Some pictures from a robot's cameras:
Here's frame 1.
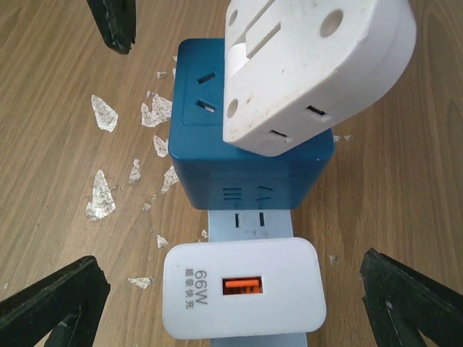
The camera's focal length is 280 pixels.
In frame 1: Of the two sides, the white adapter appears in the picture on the right.
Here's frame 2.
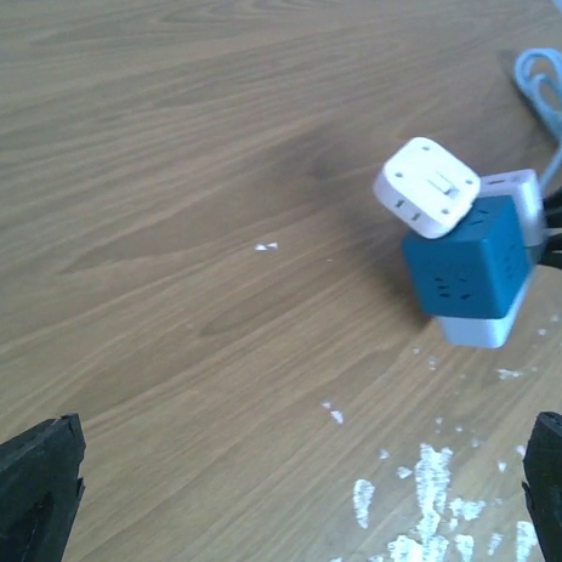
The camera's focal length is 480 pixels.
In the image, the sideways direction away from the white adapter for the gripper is left.
